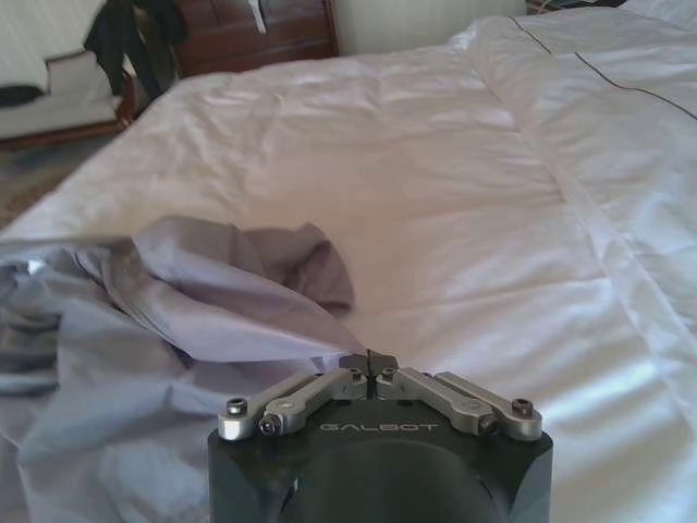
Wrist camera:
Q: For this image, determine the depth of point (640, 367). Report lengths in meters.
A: About 0.364 m.
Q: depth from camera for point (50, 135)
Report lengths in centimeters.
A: About 307.3 cm.
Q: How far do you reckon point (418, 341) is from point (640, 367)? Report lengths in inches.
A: About 7.7 in.
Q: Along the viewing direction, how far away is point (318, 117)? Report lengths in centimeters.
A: About 108.1 cm.
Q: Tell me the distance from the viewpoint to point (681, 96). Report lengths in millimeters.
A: About 649 mm.
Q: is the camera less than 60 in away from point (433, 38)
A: No.
